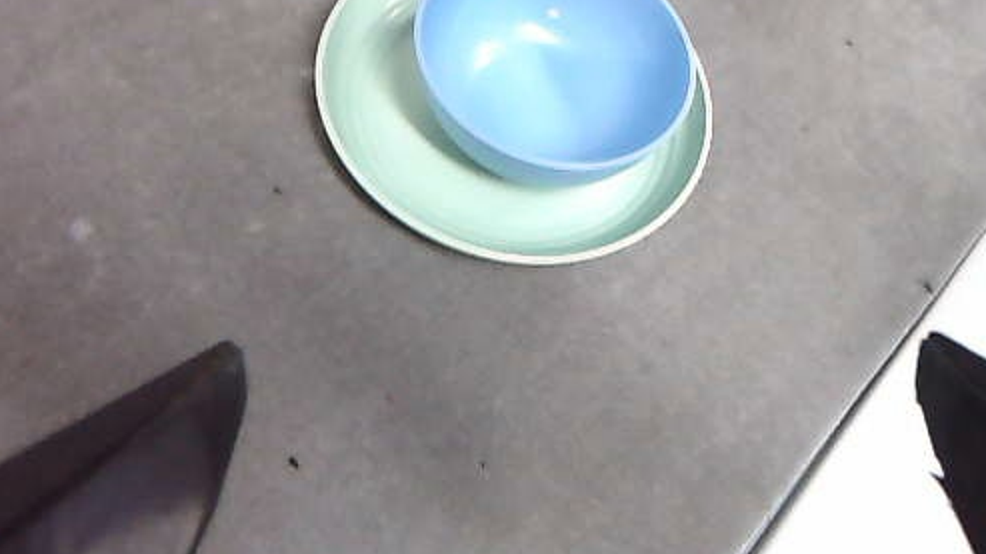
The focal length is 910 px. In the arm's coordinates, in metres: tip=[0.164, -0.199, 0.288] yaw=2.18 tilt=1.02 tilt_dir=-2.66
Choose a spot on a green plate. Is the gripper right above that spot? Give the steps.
Green plate: at (391, 143)
Going straight down, the gripper lands: below the image
Offset right in the image ≈ -0.046 m
Offset up in the image ≈ 0.212 m
Image right, in the arm's axes = (cos(yaw), sin(yaw)) = (cos(2.18), sin(2.18)) = (-0.572, 0.820)
Image up, in the arm's axes = (-sin(yaw), cos(yaw)) = (-0.820, -0.572)
Move = offset right × image right + offset up × image up = -0.046 × (-0.572, 0.820) + 0.212 × (-0.820, -0.572) = (-0.148, -0.159) m
New position = tip + move = (0.164, -0.199) + (-0.148, -0.159) = (0.016, -0.358) m
Length of the move = √((-0.148)² + (-0.159)²) = 0.217 m
Lined up (within 0.02 m)? 0.217 ≥ 0.02, so no
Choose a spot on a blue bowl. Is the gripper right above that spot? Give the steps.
Blue bowl: at (555, 53)
Going straight down, the gripper lands: below the image
Offset right in the image ≈ 0.031 m
Offset up in the image ≈ 0.281 m
Image right, in the arm's axes = (cos(yaw), sin(yaw)) = (cos(2.18), sin(2.18)) = (-0.572, 0.820)
Image up, in the arm's axes = (-sin(yaw), cos(yaw)) = (-0.820, -0.572)
Move = offset right × image right + offset up × image up = 0.031 × (-0.572, 0.820) + 0.281 × (-0.820, -0.572) = (-0.248, -0.135) m
New position = tip + move = (0.164, -0.199) + (-0.248, -0.135) = (-0.084, -0.334) m
Length of the move = √((-0.248)² + (-0.135)²) = 0.282 m
Lined up (within 0.02 m)? 0.282 ≥ 0.02, so no
